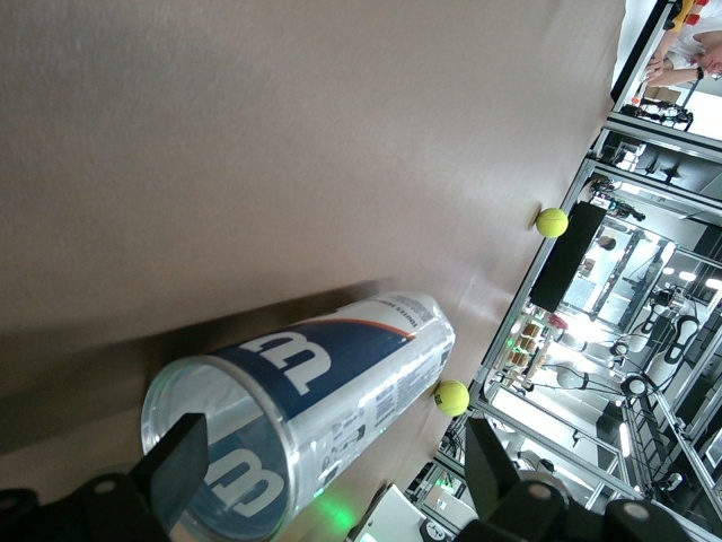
[request] Along the direction of approach, how far does the can at x=327, y=383 lie ahead of the tips?
[reply] 0.015 m.
[request] Move the jaws to point at the can at x=327, y=383: how far each way?
[reply] Left by 0.005 m, then up by 0.018 m.
